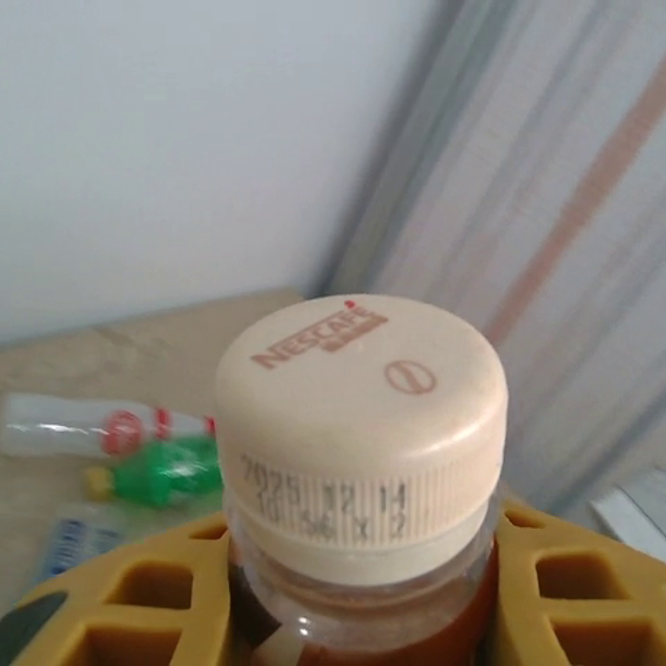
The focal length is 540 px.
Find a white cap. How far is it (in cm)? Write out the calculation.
Position in the image: (361, 403)
Endpoints: (219, 439), (504, 439)
Size in pixels = 504 - 219 = 285 px
True size ≈ 3.2 cm
Distance = focal length · true size / size in pixels = 540 · 3.2 / 285 = 6.1 cm
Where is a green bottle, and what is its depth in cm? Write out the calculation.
Position in the image: (174, 471)
Endpoints: (149, 442), (157, 507)
Size in pixels = √((157 - 149)² + (507 - 442)²) = 65 px
True size ≈ 5.9 cm
Distance = focal length · true size / size in pixels = 540 · 5.9 / 65 = 49.0 cm
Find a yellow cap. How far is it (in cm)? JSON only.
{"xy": [99, 479], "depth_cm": 47.0}
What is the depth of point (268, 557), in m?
0.06
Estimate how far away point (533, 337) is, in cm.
76.5
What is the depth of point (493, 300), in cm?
79.2
